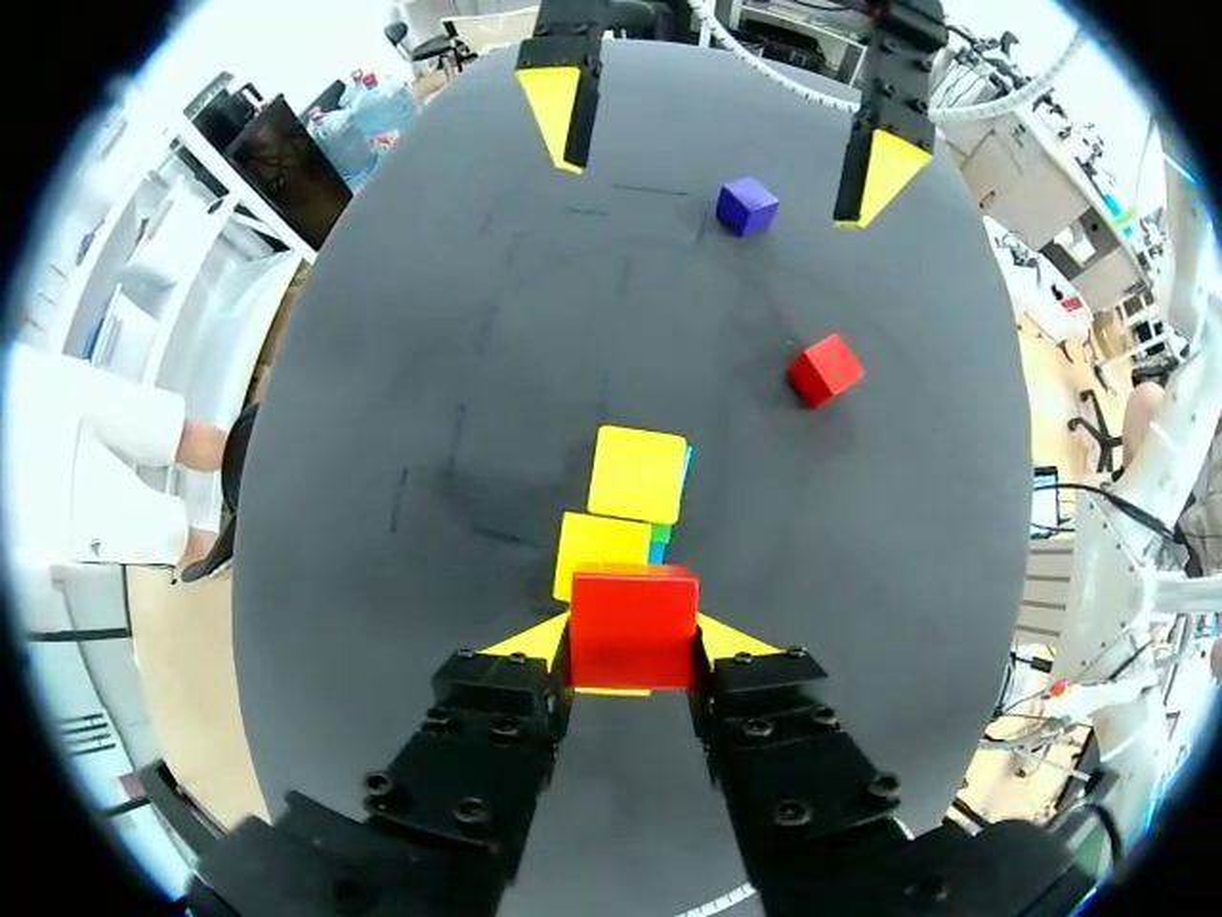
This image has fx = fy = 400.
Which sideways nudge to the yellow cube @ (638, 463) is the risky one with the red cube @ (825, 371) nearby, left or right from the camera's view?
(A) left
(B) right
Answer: (B) right
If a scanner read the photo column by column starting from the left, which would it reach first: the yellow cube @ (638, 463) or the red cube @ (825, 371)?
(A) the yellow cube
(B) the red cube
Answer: (A) the yellow cube
